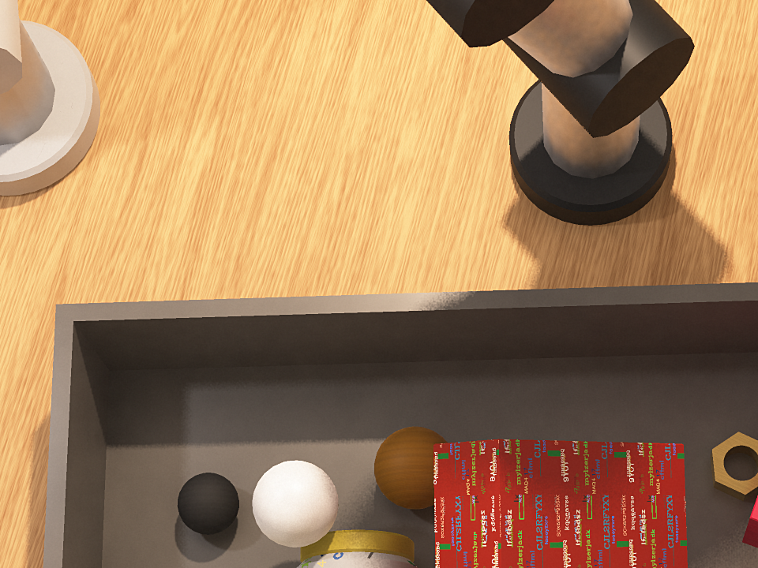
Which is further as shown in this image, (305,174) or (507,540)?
(305,174)

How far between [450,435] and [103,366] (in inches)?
9.94

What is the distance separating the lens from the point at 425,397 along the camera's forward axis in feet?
4.924

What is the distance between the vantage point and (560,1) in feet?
3.896

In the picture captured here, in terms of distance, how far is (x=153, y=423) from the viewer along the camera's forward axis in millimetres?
1512

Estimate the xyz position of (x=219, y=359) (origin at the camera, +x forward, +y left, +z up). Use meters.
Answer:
(1.502, 0.114, -0.054)

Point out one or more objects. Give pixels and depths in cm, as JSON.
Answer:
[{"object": "nut", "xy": [719, 471], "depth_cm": 144.5}]

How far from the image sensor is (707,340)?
1464mm

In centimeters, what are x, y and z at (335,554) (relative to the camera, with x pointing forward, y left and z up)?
(139.0, 2.9, -17.8)

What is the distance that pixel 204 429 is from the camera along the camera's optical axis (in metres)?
1.508

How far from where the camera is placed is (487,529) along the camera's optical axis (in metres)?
1.238

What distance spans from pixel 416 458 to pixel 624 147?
26.4 centimetres

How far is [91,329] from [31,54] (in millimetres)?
212

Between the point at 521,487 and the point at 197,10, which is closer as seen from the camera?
the point at 521,487

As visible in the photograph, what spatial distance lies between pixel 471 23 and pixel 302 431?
48.9 cm

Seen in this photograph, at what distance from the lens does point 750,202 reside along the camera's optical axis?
1.530m

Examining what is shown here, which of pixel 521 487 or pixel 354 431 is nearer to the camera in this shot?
pixel 521 487

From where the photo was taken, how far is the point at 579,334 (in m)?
1.451
